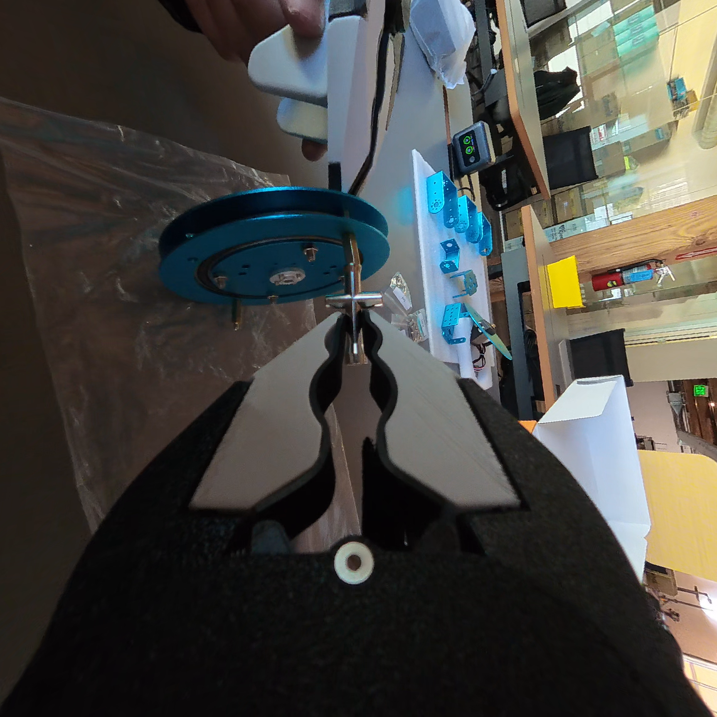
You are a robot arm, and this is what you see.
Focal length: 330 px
- Let me know the depth of the spot at <409, 590>. In inches, please. Roughly is fine.
- 2 in
- Check whether the distance from the camera to the spot at <628, 38> exceeds 70 in. Return a boolean.
- true
- Given the spot at <111, 123> and the spot at <56, 457>, return the one farther from the camera.
- the spot at <111, 123>
- Checking: how far is the spot at <464, 91> from my camera right now? In inches, please. Roughly is fine.
- 30 in
- Depth check: is the spot at <277, 22> in front of the spot at <221, 676> from the camera's point of view? Return a boolean.
- false
- Report the point-to-point distance between the spot at <221, 676> and the spot at <277, 22>. In inches, please. Roughly is fine.
- 9 in
